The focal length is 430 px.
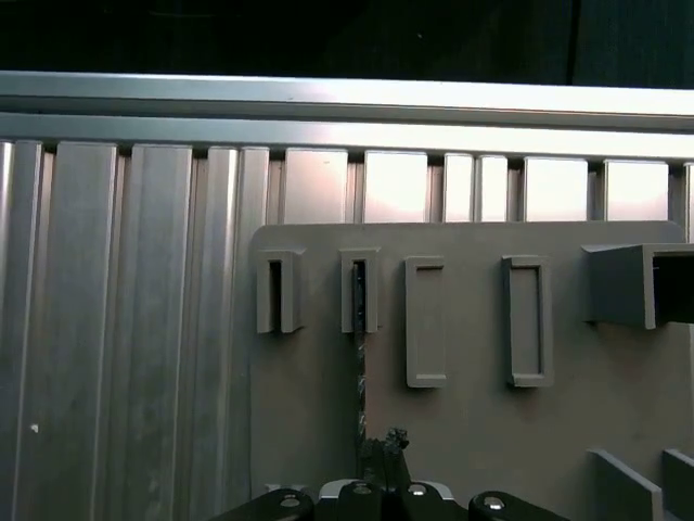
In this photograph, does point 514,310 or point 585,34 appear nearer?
point 514,310

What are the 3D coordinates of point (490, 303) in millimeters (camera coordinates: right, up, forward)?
(69, -18, 203)

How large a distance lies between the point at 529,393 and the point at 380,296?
84mm

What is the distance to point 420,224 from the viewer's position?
0.673 feet

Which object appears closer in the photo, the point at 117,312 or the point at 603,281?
the point at 603,281

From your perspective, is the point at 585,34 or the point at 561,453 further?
the point at 585,34

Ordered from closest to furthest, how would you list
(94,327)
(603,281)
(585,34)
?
(603,281), (94,327), (585,34)

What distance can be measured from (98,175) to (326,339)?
0.462ft

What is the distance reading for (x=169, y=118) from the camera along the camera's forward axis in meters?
0.214

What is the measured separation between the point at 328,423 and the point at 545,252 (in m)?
0.132

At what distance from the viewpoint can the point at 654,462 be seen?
0.199m

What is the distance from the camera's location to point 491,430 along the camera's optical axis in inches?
7.92

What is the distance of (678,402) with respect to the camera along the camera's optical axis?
0.200 metres

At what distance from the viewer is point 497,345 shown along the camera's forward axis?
0.202 metres

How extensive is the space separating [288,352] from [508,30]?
3.680 feet

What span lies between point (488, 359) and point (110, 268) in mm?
190

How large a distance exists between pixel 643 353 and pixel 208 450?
0.214 m

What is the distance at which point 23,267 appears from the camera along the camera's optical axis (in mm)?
213

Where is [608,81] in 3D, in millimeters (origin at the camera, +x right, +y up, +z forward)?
(647, 453, 1043)

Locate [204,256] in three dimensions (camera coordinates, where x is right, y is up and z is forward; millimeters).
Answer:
(-69, 5, 212)

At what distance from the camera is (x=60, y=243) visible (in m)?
0.213

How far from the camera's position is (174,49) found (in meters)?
1.050

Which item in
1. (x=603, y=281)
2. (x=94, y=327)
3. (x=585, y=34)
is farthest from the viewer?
(x=585, y=34)
